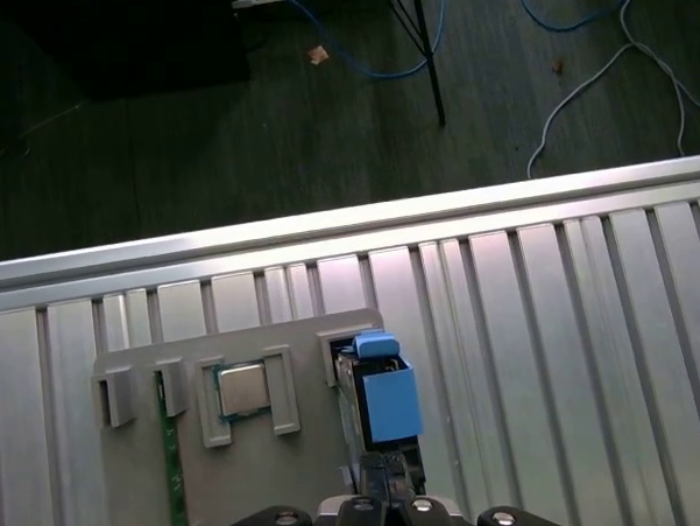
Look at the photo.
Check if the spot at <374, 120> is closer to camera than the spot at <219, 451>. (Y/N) N
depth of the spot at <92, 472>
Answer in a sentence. It's roughly 30.7 cm from the lens.
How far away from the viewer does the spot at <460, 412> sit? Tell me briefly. 33.0 cm or so.
